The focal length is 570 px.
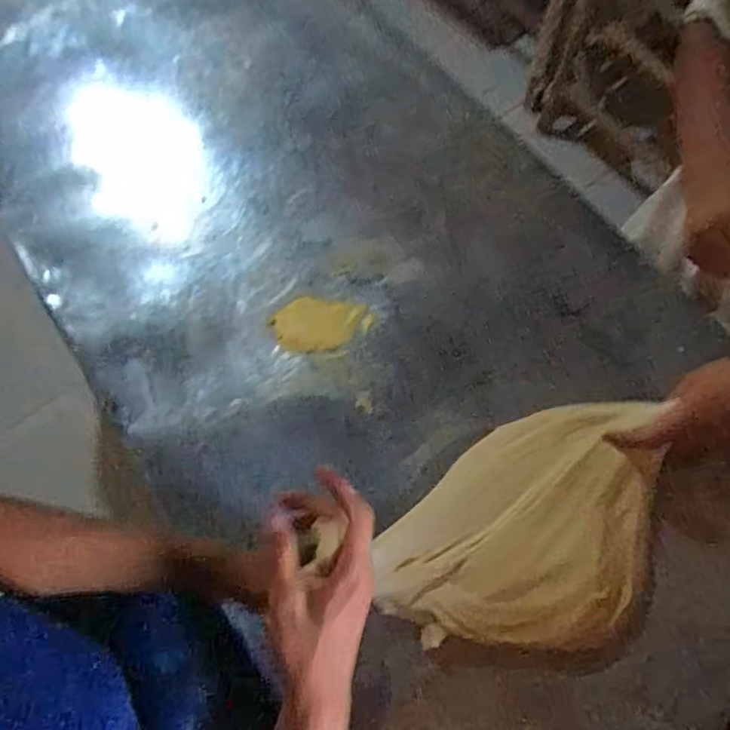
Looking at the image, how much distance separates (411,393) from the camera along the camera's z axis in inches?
25.06

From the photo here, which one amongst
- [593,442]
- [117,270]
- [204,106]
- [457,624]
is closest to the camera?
[457,624]

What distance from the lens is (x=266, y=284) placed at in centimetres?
70.6

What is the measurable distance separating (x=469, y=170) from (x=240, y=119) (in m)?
0.36

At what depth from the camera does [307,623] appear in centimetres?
37.0

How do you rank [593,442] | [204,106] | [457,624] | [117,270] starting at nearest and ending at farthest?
[457,624]
[593,442]
[117,270]
[204,106]

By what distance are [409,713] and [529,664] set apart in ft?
0.40

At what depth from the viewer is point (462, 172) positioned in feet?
2.56

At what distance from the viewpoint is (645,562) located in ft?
1.82

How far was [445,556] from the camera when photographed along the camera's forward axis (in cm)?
54.2

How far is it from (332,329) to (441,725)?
0.41 meters

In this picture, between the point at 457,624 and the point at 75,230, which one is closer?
the point at 457,624

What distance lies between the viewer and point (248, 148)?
31.77 inches

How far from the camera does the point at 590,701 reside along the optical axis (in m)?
0.51

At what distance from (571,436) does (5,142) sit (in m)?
0.91

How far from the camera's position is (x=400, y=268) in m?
0.69

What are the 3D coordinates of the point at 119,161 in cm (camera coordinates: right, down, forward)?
(-47.7, -39.6, 110.4)

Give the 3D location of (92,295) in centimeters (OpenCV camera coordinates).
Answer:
(-34.6, -8.8, 72.1)

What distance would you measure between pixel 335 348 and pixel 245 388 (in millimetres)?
111

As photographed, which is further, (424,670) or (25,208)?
(25,208)

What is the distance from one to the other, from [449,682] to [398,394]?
28.9 cm

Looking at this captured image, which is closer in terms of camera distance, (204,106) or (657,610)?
(657,610)

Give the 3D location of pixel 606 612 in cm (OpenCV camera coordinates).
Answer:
(22.0, 22.5, 51.6)
